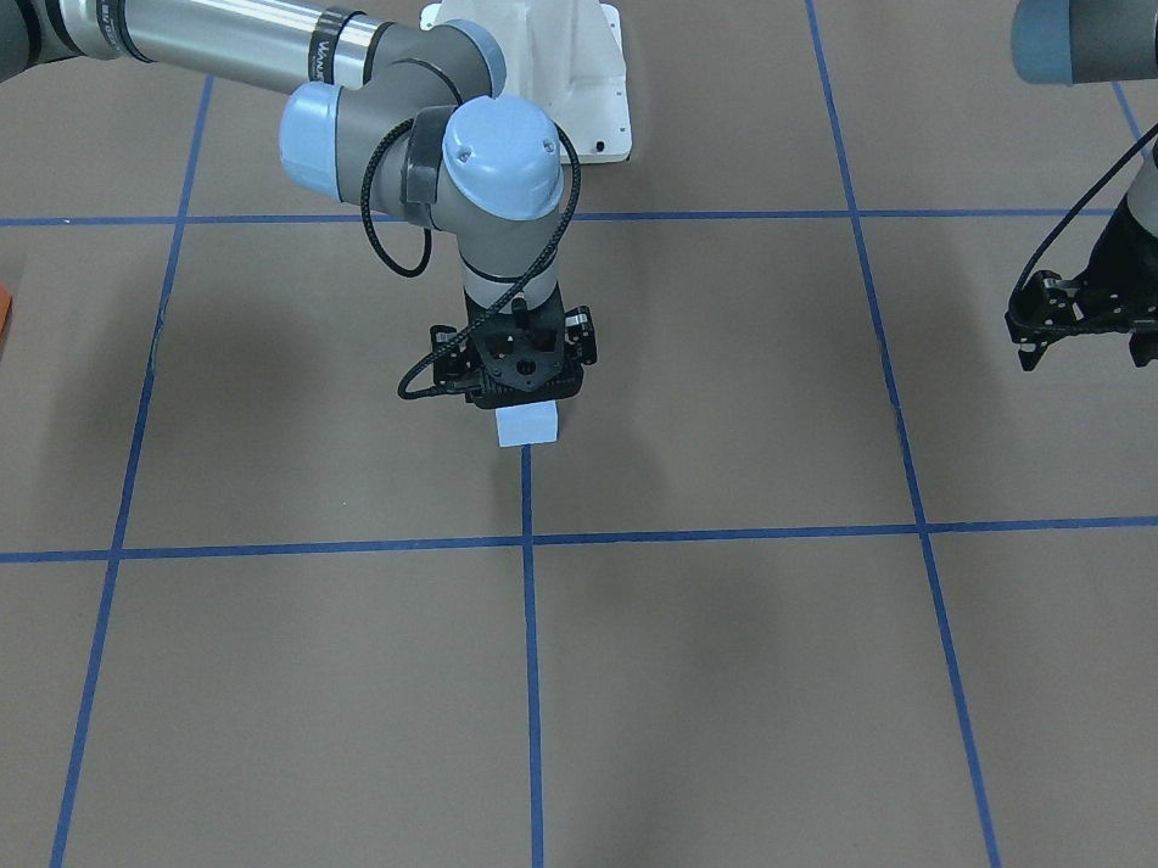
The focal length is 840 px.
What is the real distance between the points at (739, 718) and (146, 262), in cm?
80.1
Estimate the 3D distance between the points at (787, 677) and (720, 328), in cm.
38.7
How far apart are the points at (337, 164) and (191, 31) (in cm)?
23.6
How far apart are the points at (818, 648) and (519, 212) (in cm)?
51.0
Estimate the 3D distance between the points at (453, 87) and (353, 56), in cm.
9.2
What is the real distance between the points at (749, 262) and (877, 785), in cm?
57.1
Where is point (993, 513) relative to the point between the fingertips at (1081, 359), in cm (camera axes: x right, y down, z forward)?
0.4, 14.5, 16.4
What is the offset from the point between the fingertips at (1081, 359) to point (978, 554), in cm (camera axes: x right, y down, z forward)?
-2.2, 18.4, 14.0
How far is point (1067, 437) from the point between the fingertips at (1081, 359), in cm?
23.9
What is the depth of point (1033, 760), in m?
0.77
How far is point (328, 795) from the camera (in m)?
0.73
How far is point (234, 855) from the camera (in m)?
0.71
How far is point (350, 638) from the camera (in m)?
0.79
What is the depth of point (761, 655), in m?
0.80
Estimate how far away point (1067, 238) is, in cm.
102.0
